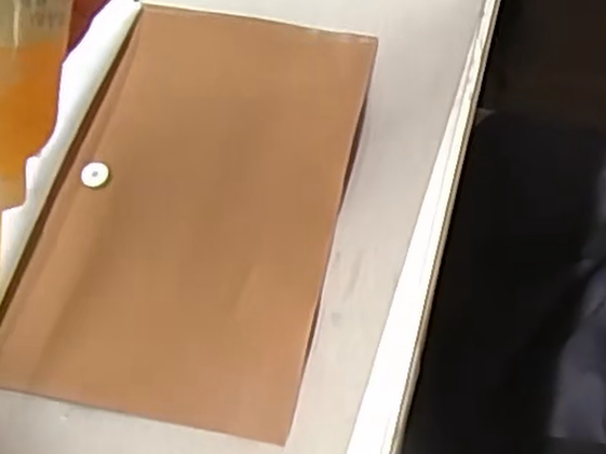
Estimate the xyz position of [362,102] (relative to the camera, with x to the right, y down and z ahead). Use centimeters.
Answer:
(2.9, -6.0, 38.4)

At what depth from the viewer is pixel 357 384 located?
31.8cm

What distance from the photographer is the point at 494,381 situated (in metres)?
0.511

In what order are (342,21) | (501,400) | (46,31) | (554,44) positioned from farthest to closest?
(554,44) → (501,400) → (342,21) → (46,31)

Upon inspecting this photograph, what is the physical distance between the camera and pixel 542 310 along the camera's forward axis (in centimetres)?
52.6

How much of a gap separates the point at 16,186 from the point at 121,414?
0.330 ft

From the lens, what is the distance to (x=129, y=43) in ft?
1.297

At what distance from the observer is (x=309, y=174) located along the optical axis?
37.3 centimetres

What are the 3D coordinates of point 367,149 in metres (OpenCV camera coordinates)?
(0.031, -0.037, 0.375)

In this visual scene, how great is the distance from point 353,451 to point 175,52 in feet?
0.697

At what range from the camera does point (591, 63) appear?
0.779 meters

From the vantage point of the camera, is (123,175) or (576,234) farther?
(576,234)

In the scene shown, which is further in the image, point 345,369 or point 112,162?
point 112,162

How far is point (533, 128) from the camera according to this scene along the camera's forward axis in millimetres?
619

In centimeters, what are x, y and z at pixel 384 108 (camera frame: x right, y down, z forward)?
(3.9, -5.7, 38.4)

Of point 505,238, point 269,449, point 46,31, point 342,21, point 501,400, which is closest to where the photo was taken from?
point 46,31

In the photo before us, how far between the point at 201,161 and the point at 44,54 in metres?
0.113

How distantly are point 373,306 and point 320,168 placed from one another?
0.248ft

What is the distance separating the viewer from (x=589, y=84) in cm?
79.8

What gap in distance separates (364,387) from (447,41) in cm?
18.2

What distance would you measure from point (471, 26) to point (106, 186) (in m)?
0.195

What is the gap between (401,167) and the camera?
36.9cm

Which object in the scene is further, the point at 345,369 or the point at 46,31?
the point at 345,369
